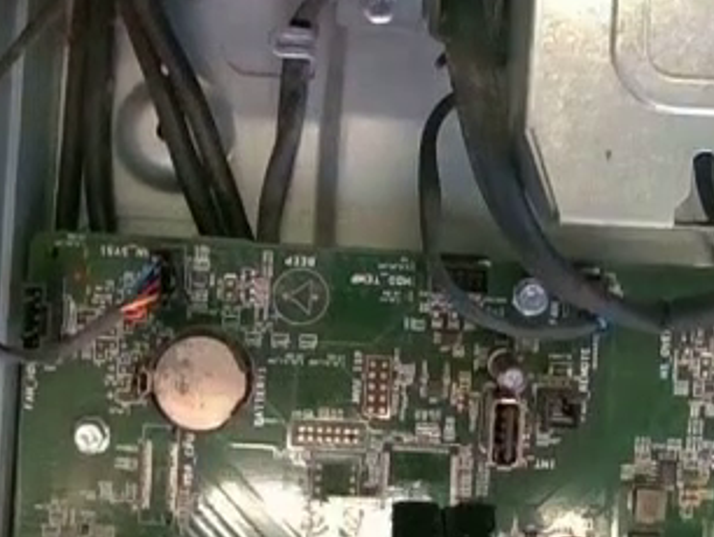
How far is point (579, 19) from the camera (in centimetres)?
12.0

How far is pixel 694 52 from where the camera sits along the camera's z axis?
12.0 cm

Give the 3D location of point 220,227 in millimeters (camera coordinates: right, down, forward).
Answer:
(-31, -10, 215)

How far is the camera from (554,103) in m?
0.120

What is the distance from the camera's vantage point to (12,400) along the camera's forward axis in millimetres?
206

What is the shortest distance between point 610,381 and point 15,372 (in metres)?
0.130

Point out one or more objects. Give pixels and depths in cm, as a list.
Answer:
- coin battery (201, 374): 20.1 cm

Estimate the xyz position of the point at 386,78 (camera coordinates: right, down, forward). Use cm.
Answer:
(0.7, -4.5, 21.5)

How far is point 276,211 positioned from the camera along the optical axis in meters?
0.215

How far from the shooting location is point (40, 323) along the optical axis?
200mm

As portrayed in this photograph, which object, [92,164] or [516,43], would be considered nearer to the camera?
[516,43]

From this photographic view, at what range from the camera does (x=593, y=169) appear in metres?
0.121

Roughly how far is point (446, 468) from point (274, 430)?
0.127 ft

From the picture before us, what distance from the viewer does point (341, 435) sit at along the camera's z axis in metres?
0.208

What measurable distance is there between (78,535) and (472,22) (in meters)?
0.144

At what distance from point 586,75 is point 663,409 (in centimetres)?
11.0

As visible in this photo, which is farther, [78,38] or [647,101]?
[78,38]
